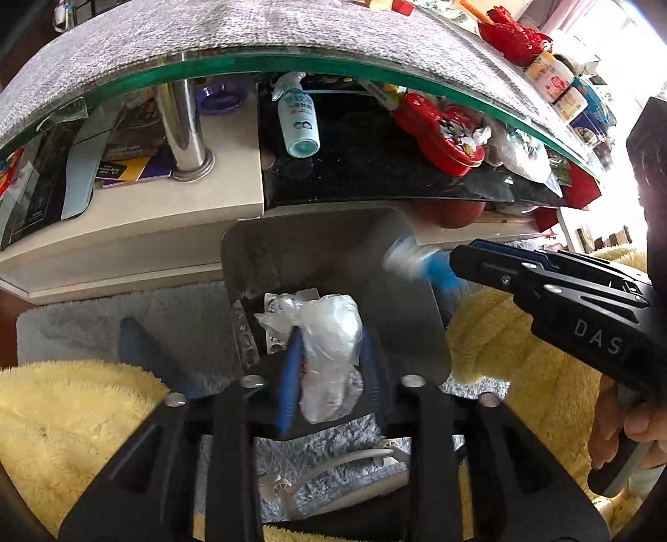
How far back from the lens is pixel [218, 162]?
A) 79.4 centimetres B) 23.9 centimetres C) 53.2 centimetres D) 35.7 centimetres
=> B)
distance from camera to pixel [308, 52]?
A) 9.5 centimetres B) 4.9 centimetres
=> A)
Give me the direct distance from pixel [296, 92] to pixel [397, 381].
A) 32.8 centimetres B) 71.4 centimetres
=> A)
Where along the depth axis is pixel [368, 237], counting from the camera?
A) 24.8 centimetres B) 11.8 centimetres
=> A)
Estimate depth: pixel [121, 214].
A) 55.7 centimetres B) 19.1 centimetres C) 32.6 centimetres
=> B)
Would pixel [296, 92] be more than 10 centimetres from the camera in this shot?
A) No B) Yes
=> B)
